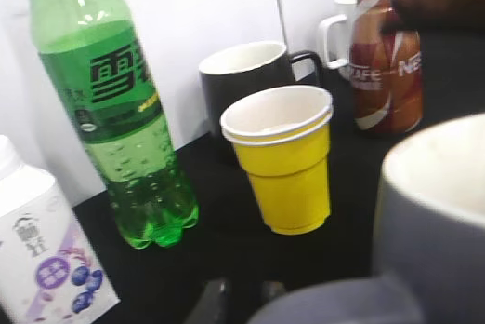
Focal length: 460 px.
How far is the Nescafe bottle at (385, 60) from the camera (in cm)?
36.3
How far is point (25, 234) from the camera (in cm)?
23.5
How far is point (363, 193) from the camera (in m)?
0.326
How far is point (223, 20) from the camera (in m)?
0.472
